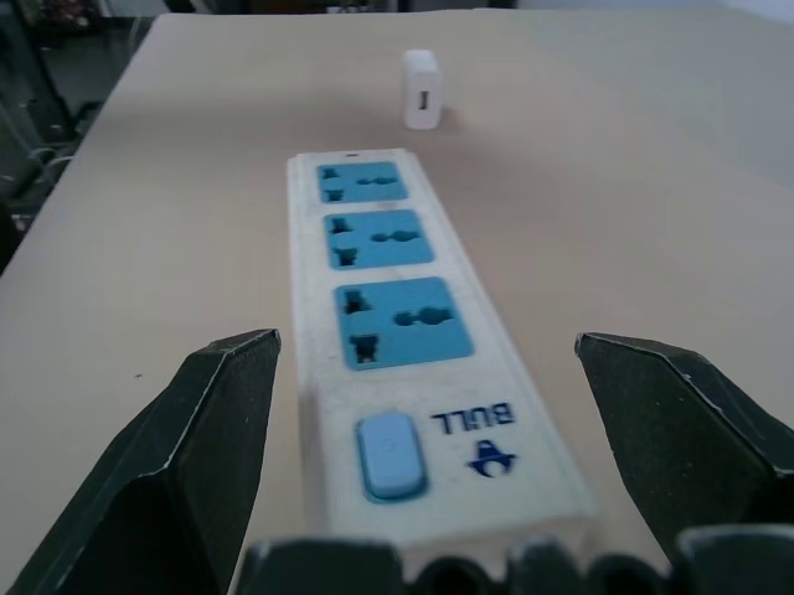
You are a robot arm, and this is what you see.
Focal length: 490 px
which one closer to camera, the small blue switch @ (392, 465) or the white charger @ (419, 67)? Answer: the small blue switch
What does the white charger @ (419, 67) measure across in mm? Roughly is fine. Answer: about 23 mm
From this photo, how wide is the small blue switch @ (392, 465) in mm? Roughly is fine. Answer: about 12 mm
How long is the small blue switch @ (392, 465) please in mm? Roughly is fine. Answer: about 18 mm
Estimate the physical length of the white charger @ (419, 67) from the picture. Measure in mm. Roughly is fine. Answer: about 50 mm
